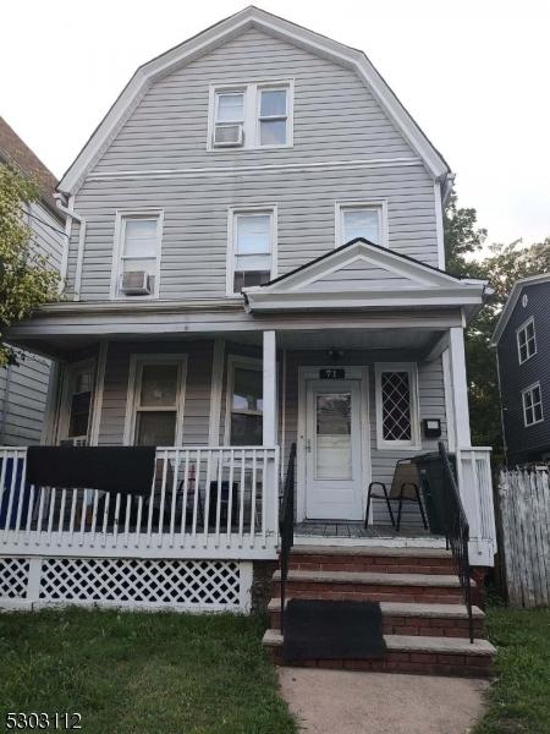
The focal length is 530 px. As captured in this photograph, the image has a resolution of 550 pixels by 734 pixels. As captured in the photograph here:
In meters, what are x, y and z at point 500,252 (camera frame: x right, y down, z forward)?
(10.86, -5.50, 25.50)

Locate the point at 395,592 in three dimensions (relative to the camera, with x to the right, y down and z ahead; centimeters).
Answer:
(106, 198, 464)

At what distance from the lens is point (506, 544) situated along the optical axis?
20.5ft

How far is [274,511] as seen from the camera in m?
5.41

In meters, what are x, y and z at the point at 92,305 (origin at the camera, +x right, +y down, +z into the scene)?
(-2.21, -0.75, 6.41)

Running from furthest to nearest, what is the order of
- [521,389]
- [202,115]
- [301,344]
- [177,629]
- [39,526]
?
[521,389]
[202,115]
[301,344]
[39,526]
[177,629]

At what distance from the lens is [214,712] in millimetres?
3174

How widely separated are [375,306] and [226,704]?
4.07m

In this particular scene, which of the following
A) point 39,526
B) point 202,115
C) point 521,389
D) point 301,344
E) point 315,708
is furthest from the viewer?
point 521,389

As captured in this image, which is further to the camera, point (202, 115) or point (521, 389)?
point (521, 389)

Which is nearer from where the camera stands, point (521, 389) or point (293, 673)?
point (293, 673)

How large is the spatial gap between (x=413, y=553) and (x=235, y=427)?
3379 mm

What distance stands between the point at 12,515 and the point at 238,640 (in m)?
3.20

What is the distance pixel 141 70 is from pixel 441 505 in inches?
329

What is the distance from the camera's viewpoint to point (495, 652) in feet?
12.7

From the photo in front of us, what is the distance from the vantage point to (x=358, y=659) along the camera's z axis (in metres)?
3.95

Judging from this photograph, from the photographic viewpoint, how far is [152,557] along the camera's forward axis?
18.0 feet

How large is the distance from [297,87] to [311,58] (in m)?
0.57

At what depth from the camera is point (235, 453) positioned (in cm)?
593

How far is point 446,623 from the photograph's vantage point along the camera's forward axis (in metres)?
4.25

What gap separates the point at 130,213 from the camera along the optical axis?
8.63 meters

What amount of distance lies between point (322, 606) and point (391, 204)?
19.6 feet

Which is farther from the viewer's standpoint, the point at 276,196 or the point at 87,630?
the point at 276,196
